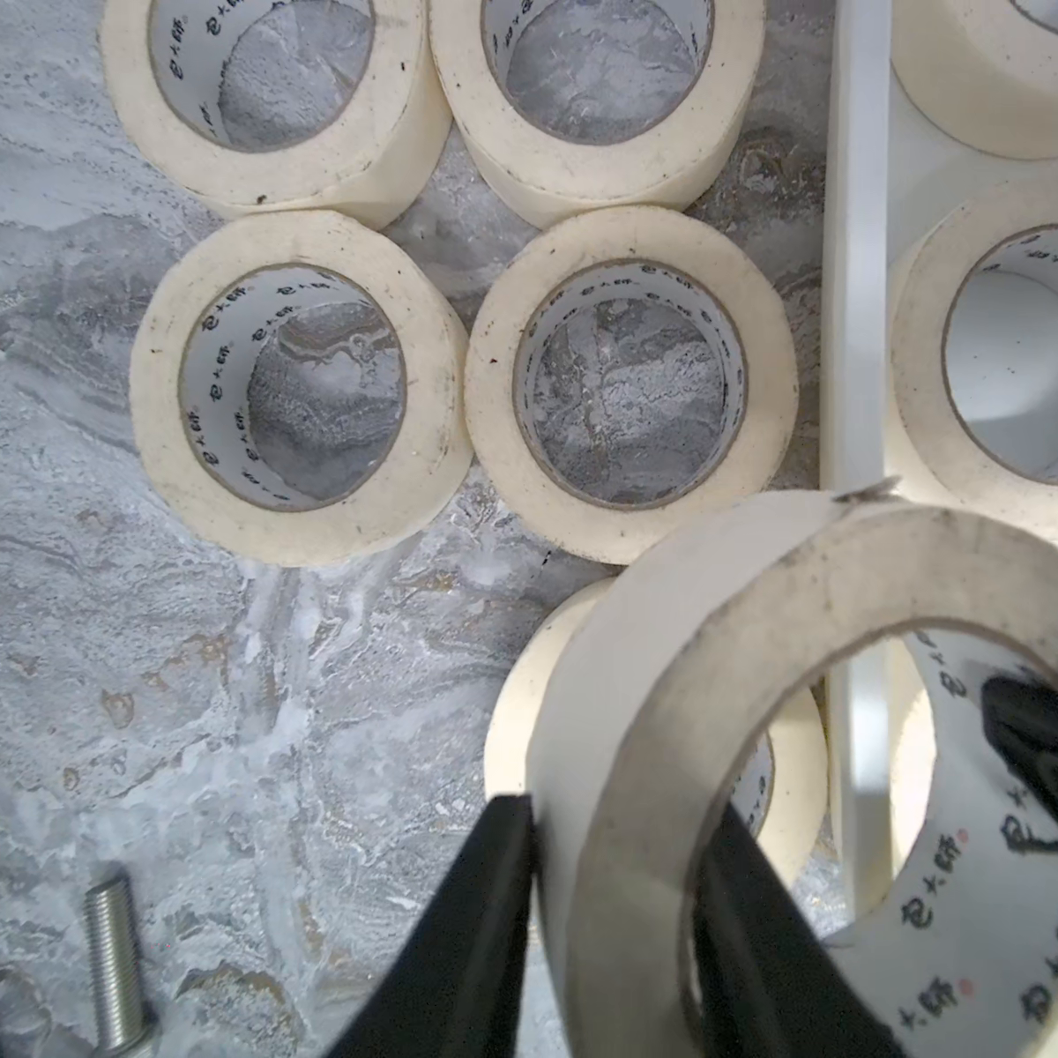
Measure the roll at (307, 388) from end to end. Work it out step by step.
Physical size ≈ 11.5 cm
Opposite edges: (131, 399), (461, 379)
Size in pixels = sqrt((461 - 131)^2 + (399 - 379)^2) = 331 px
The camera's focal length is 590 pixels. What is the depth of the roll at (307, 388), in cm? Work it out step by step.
Distance = focal length * physical size / size in pixels = 590 * 11.5 / 331 = 20.5 cm
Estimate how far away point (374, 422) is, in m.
0.240
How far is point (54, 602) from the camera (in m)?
0.242
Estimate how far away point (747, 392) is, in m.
0.199
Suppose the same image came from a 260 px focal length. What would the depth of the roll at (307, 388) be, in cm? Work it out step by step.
Distance = focal length * physical size / size in pixels = 260 * 11.5 / 331 = 9.0 cm
